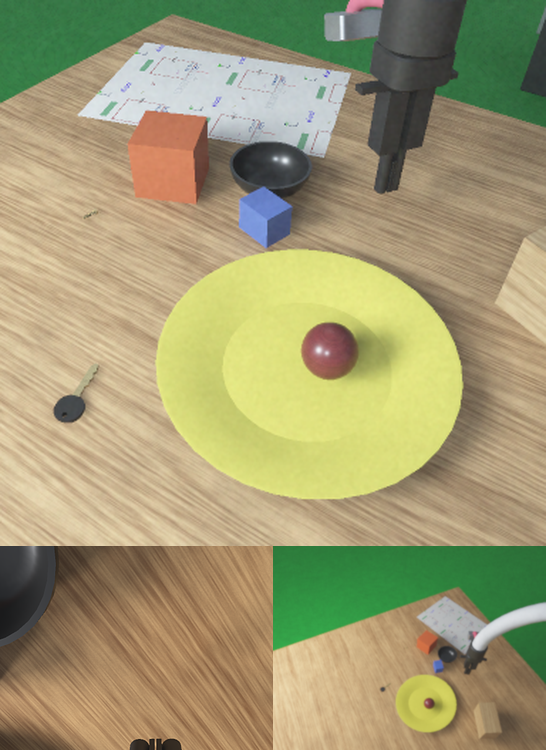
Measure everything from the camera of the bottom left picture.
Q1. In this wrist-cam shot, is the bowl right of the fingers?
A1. No.

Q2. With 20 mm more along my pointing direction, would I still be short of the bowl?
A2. Yes.

